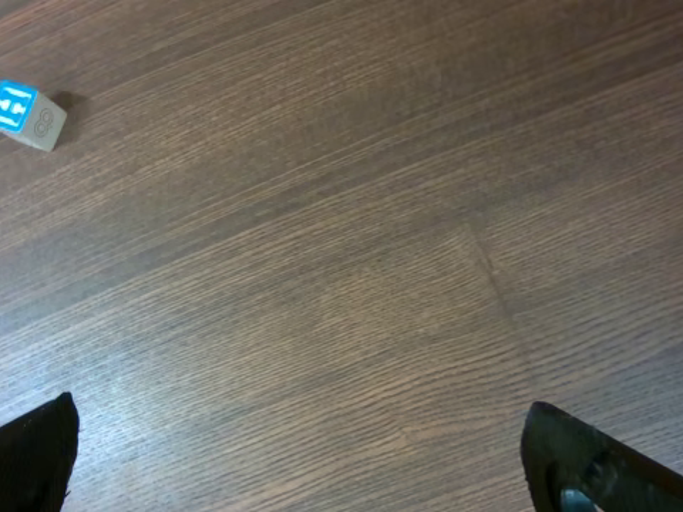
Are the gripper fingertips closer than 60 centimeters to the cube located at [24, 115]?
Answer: yep
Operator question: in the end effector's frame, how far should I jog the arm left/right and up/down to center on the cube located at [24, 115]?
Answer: left by 17.3 centimeters; up by 3.1 centimeters
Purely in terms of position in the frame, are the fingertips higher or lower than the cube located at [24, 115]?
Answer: lower
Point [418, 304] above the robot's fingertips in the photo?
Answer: yep
